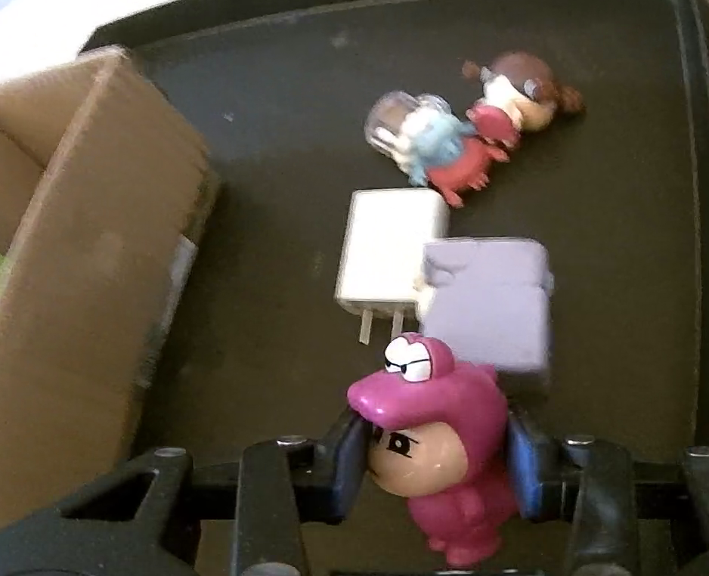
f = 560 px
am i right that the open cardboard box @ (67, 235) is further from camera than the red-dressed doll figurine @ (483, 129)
nope

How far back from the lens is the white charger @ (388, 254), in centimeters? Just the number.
22.0

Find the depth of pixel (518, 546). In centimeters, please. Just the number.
17.4

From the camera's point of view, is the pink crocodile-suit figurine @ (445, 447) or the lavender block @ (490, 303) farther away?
lavender block

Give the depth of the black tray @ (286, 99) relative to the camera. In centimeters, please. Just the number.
30.8

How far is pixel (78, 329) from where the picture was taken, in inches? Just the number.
7.9

